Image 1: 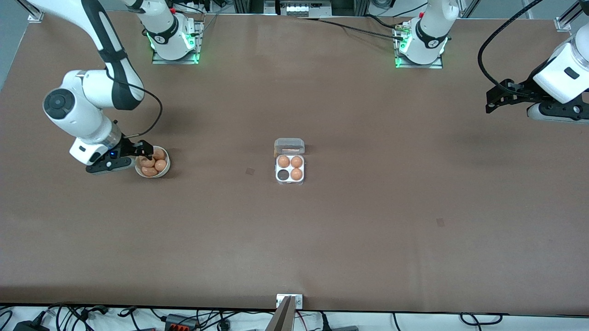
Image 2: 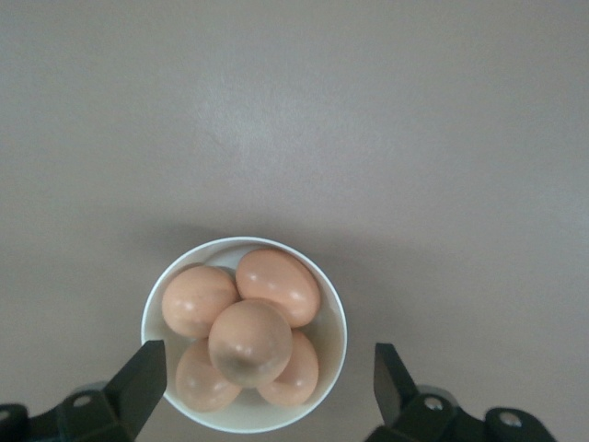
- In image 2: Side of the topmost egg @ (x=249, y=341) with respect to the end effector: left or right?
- left
